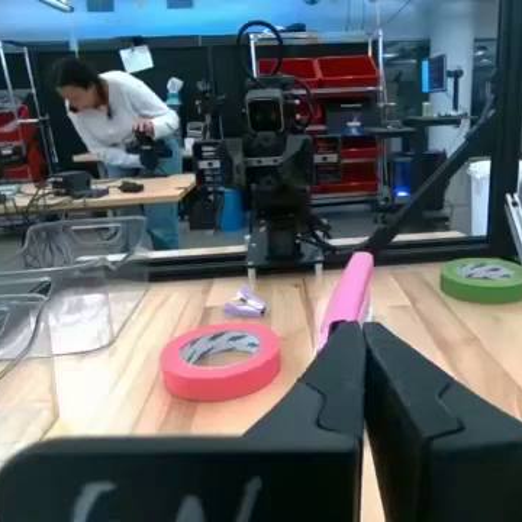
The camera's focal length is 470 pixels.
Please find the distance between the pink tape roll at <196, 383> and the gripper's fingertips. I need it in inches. It's 14.0 inches.
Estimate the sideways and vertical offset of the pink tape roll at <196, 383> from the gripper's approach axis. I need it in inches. Go 5.0 inches left and 7.6 inches down.
